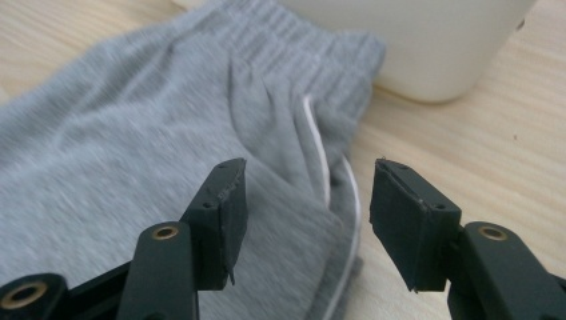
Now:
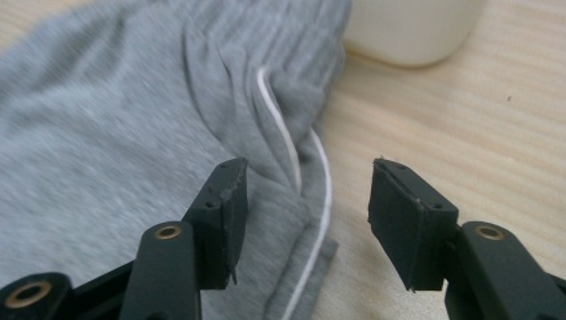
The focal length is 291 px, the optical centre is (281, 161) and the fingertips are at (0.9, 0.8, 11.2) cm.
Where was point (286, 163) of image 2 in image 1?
[318, 177]
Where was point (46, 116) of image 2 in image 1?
[98, 130]
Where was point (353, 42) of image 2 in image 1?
[378, 77]
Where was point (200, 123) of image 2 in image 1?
[236, 139]
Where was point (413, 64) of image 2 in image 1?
[431, 100]
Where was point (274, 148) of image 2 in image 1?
[309, 163]
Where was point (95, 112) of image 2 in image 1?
[141, 125]
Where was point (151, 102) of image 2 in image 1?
[193, 120]
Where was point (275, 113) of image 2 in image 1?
[314, 132]
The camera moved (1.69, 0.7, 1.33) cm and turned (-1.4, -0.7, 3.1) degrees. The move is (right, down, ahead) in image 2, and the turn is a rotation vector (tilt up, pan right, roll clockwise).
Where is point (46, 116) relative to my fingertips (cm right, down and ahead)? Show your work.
In image 1: (98, 130)
Lens distortion: small
With the camera's turn undone = (98, 130) rotated by (1.4, 0.7, -3.1) degrees = (101, 133)
Disparity in x = 101 - 46 = 55 px
Pixels from centre = 101 - 281 = -180 px
Depth = (focal length · move right - pixels from centre · move ahead) / disparity = (291 · 1.69 - (-180) · 1.33) / 55 = (491.79 - (-239.4)) / 55 = 731.19 / 55 = 13.3 cm
Right of the camera ≈ -10.9 cm
Down from the camera ≈ -2.1 cm
Offset = (right, down, depth) - fingertips = (-10.9, -2.1, 13.3) - (0.9, 0.8, 11.2) = (-11.8, -2.9, 2.1) cm
Between the fingers? no
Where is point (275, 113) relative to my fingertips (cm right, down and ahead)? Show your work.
In image 1: (314, 132)
Lens distortion: small
With the camera's turn undone = (314, 132) rotated by (1.4, 0.7, -3.1) degrees = (316, 123)
Disparity in x = 316 - 275 = 41 px
Pixels from centre = 316 - 281 = 35 px
Depth = (focal length · move right - pixels from centre · move ahead) / disparity = (291 · 1.69 - 35 · 1.33) / 41 = (491.79 - 46.55) / 41 = 445.24 / 41 = 10.9 cm
Right of the camera = (x - centre x) · depth / focal length = (275 - 281) · 10.9 / 291 = -0.2 cm
Down from the camera = (y - centre y) · depth / focal length = (113 - 161) · 10.9 / 291 = -1.8 cm
Offset = (right, down, depth) - fingertips = (-0.2, -1.8, 10.9) - (0.9, 0.8, 11.2) = (-1.1, -2.6, -0.3) cm
Between the fingers? no
